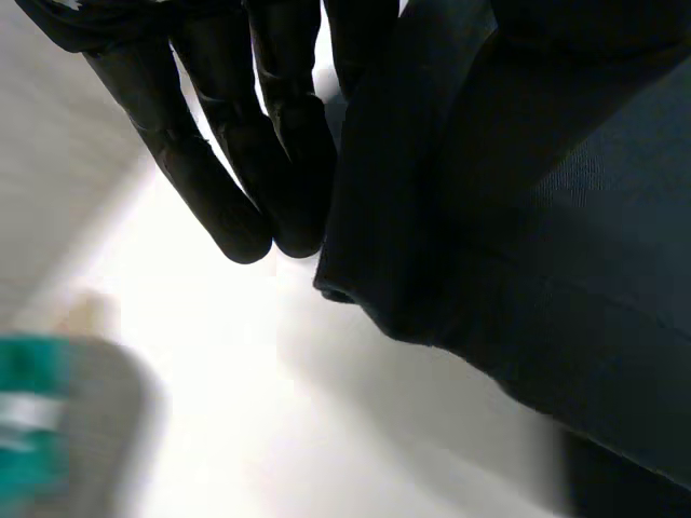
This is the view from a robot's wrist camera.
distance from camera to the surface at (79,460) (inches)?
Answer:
11.9 inches.
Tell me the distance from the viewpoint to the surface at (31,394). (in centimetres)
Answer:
34.1 centimetres.
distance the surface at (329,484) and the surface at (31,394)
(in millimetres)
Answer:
266 millimetres.
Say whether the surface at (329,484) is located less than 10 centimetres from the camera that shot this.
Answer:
No.
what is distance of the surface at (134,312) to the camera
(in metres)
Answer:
0.420 metres.
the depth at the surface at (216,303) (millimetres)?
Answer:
368 millimetres.
